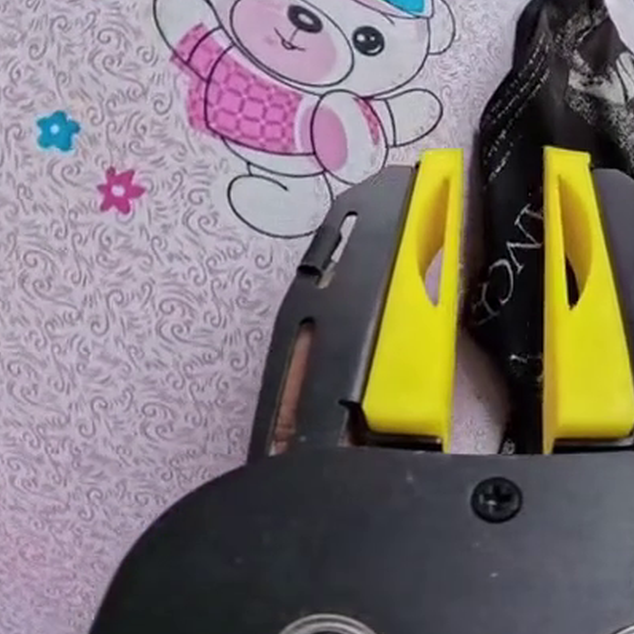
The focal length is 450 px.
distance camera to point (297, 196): 0.14 m.
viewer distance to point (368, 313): 0.08 m.
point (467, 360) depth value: 0.18 m.
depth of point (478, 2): 0.14 m.
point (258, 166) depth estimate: 0.14 m.
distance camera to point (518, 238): 0.15 m.
